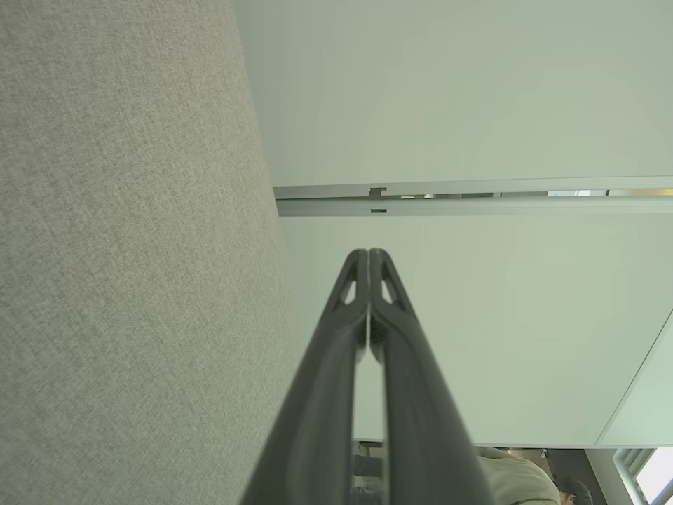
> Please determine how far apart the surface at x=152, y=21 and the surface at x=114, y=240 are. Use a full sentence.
The actual distance between the surface at x=152, y=21 and the surface at x=114, y=240 is close to 5.7 inches.
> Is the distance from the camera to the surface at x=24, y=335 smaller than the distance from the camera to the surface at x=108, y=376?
Yes
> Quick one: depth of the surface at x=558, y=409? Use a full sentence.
The distance between the lens and the surface at x=558, y=409 is 40.1 inches.
